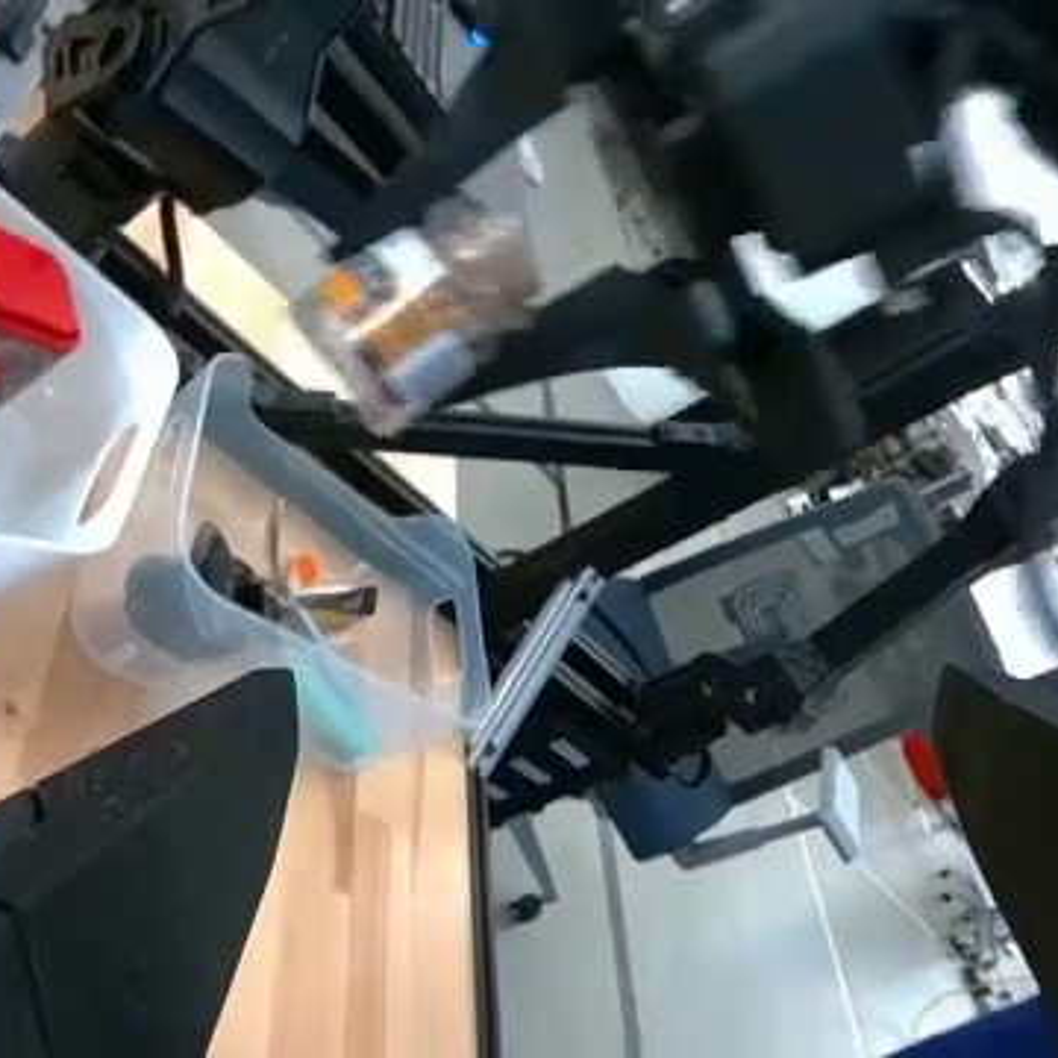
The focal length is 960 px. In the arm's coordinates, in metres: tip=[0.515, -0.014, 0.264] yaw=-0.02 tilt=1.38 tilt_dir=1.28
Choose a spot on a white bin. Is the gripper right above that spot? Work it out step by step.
White bin: pixel (24, 442)
Spot straight below the gripper: left of the image
Gap right in the image ≈ -0.022 m (measured in the arm's xy plane; from this camera angle, the point appears right of the landing spot)
Gap up in the image ≈ 0.271 m
Image right, in the arm's axes = (cos(yaw), sin(yaw)) = (cos(-0.02), sin(-0.02)) = (1.000, -0.020)
Image up, in the arm's axes = (-sin(yaw), cos(yaw)) = (0.020, 1.000)
Move = gap right × image right + gap up × image up = -0.022 × (1.000, -0.020) + 0.271 × (0.020, 1.000) = (-0.017, 0.271) m
New position = tip + move = (0.515, -0.014) + (-0.017, 0.271) = (0.498, 0.257) m
Length of the move = √((-0.017)² + 0.271²) = 0.272 m
Lined up (within 0.02 m)? 0.272 ≥ 0.02, so no
